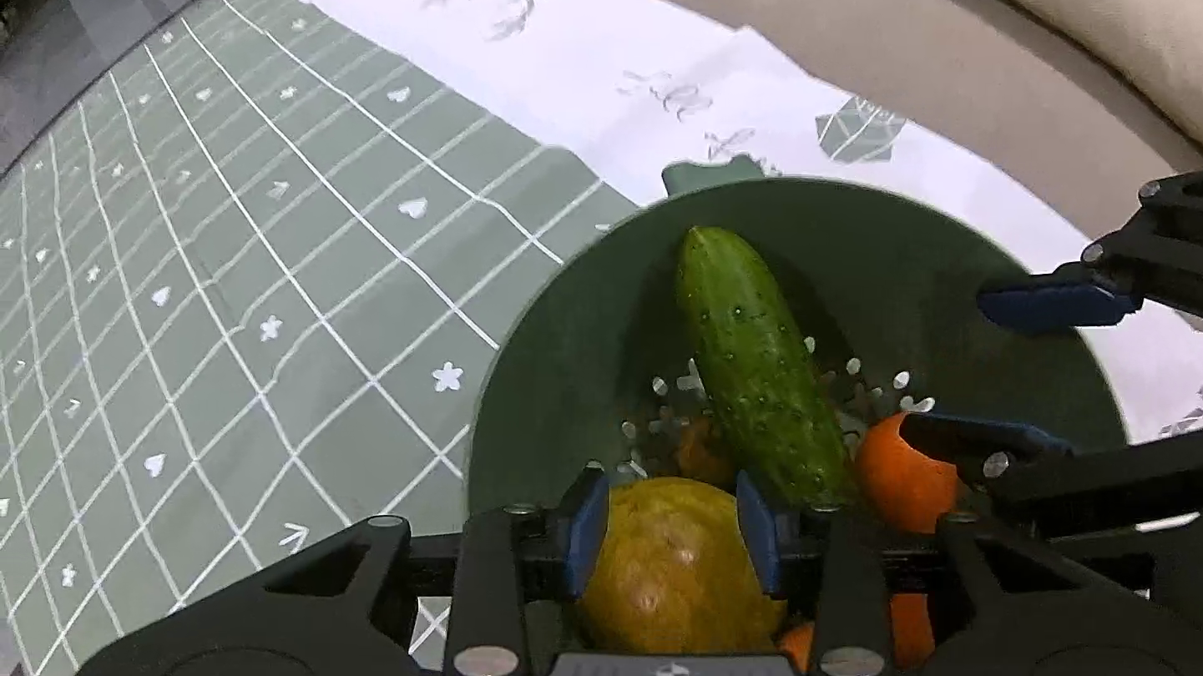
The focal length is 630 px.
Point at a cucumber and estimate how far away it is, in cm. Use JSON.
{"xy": [753, 361], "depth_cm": 19.0}
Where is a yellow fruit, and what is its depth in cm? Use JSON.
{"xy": [674, 584], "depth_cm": 15.7}
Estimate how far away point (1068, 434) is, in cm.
17.4
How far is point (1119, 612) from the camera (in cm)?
5.7
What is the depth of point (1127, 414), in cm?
24.0
